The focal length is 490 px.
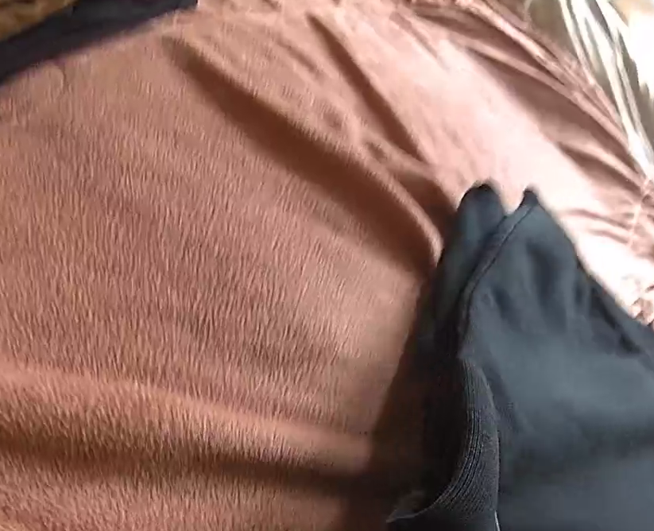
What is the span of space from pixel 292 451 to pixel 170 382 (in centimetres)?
4.2

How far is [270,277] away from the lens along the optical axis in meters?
0.174

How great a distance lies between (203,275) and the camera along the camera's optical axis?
0.528 ft

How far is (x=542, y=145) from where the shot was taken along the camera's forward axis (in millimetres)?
495

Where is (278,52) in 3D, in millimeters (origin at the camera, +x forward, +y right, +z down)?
(280, -35, -131)

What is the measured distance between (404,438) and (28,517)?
12.6 cm

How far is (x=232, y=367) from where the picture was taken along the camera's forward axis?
148 millimetres

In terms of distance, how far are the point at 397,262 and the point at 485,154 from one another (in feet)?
0.654

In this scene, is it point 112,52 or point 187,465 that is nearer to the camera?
point 187,465

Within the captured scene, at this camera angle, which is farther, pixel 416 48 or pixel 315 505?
pixel 416 48

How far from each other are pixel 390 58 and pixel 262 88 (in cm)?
17.9

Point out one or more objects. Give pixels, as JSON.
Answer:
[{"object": "black garment", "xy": [605, 425]}]

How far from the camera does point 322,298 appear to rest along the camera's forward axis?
0.180m

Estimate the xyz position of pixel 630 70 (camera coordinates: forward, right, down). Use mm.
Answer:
(856, 603, -467)

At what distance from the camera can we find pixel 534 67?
0.577 metres

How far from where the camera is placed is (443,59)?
1.532ft

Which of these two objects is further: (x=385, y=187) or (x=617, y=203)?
(x=617, y=203)

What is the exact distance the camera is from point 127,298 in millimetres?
142
